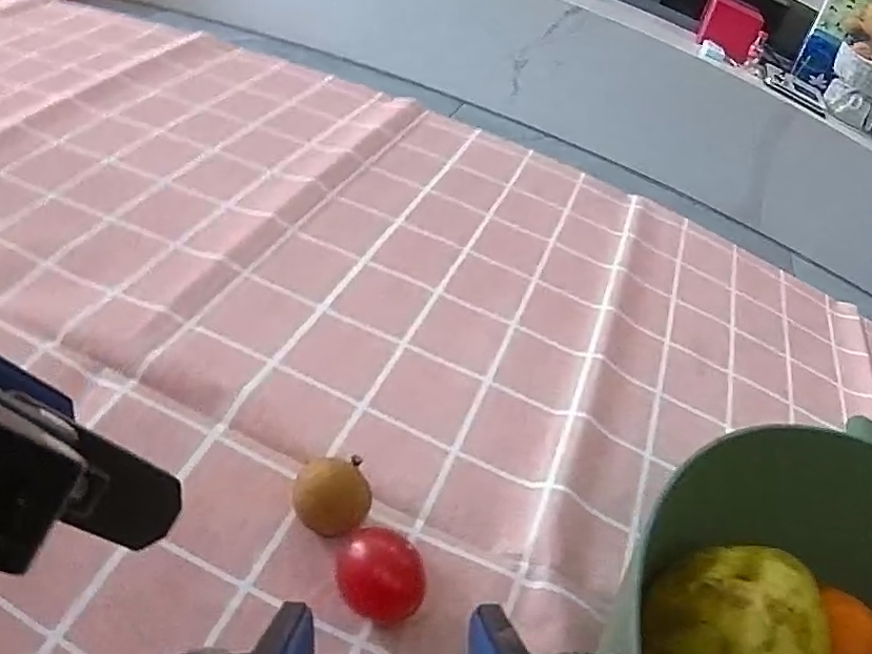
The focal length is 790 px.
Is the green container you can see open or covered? Open at the top.
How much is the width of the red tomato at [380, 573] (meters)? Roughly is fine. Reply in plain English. About 0.03 m.
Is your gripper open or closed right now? Open.
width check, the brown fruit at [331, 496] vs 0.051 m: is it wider no
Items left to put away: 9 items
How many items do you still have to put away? I still have 9 items to put away.
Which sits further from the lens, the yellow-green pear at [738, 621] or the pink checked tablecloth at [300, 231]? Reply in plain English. The pink checked tablecloth is further away.
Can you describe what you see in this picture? A small red fruit and a small brownish one lie on a pink checked tablecloth beside a green container with more produce in it, with a grey counter in the background.
